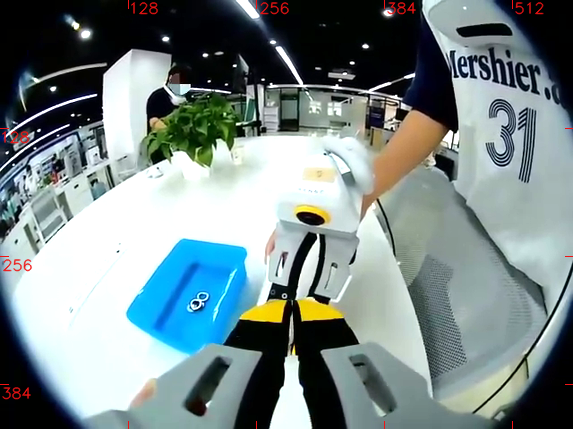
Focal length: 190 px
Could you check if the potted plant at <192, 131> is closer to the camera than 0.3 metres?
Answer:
No
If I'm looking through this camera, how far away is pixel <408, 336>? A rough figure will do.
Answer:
Approx. 0.18 metres
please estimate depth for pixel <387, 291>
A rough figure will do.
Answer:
Approx. 0.25 metres
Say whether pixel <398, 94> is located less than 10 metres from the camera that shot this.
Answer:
Yes
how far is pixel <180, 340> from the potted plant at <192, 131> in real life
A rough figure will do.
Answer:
Approx. 0.59 metres
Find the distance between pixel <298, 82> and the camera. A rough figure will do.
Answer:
Approx. 4.98 metres
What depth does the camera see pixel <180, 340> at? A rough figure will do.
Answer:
Approx. 0.17 metres
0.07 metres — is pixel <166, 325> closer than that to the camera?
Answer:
No
